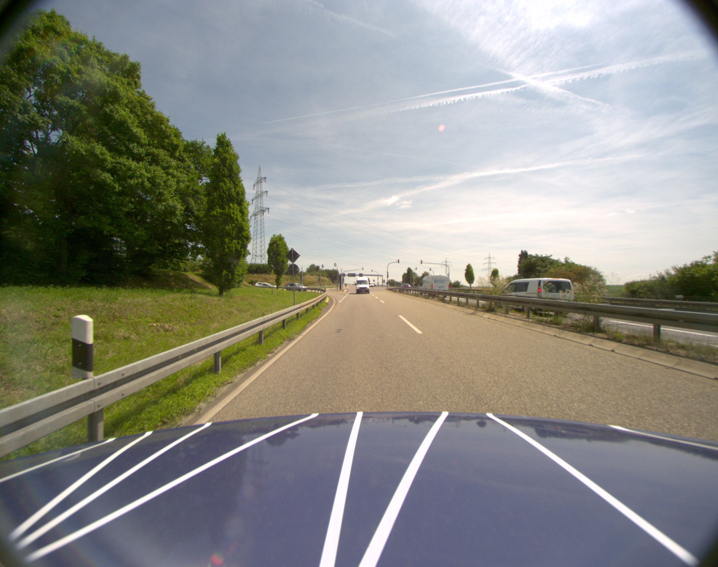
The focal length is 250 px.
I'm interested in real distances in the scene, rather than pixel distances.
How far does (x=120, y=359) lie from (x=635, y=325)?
11229mm

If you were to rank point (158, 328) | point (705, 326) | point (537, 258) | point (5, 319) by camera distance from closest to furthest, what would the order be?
point (705, 326), point (5, 319), point (158, 328), point (537, 258)

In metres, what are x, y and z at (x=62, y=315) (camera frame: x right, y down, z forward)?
(-8.06, 0.78, 6.82)

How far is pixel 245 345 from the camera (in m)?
5.16

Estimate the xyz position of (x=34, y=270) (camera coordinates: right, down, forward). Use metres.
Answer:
(-14.49, -0.72, 11.22)

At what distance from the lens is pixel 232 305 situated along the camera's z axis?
13.9 m

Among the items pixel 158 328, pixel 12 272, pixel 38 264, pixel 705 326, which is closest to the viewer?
pixel 705 326

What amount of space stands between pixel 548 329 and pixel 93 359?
38.9 ft

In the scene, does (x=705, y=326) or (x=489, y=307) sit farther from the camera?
(x=489, y=307)

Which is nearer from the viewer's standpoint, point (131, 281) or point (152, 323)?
point (152, 323)

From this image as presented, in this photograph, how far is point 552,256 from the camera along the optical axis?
32150 mm

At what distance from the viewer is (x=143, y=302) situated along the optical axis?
33.0ft

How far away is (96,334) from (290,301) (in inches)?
609

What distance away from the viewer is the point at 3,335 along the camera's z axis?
5096 millimetres

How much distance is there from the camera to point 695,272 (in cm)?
2773

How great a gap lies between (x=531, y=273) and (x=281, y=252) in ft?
108

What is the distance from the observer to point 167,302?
35.9 ft

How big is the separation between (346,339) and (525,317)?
750cm

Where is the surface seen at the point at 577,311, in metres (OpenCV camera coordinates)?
(5.72, 0.66, 6.65)

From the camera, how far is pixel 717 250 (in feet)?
81.4

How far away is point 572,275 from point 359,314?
74.8 ft

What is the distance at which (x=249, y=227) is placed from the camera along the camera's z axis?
52.0ft

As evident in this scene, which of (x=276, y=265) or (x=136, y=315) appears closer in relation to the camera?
(x=136, y=315)
